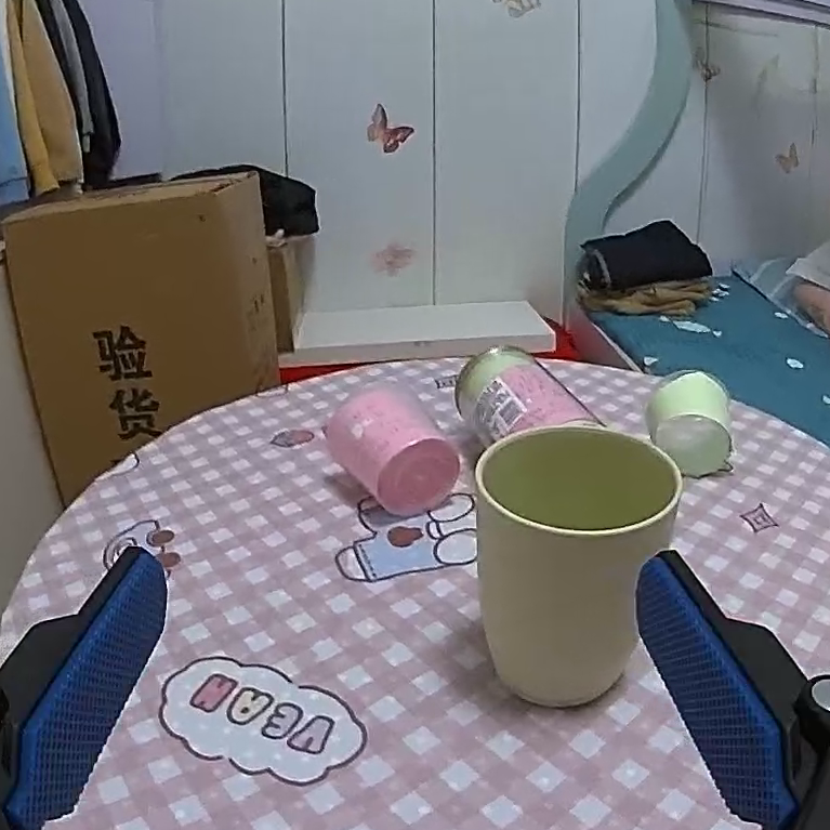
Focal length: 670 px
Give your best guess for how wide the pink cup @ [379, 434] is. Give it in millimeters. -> 56 millimeters
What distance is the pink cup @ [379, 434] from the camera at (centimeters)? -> 38.8 centimeters
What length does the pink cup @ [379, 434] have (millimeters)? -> 84 millimeters
